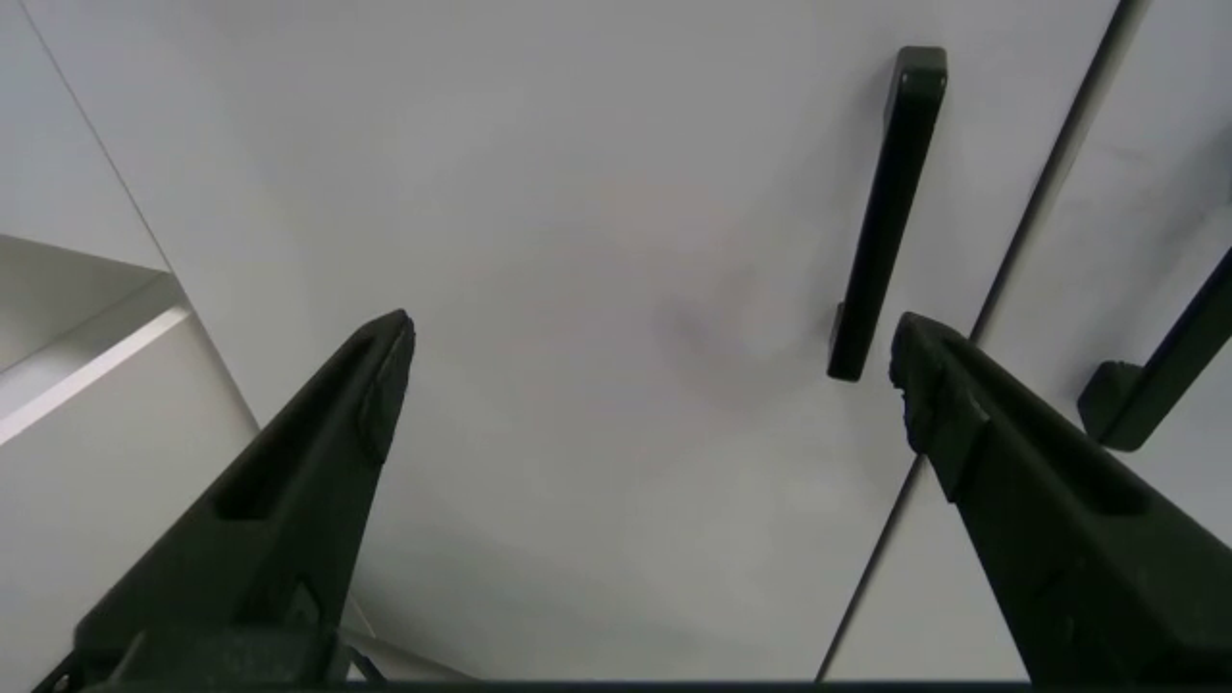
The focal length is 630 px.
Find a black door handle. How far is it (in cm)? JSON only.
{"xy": [917, 87], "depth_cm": 15.4}
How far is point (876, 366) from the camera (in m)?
0.222
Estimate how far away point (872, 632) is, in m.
0.313
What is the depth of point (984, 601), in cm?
27.3
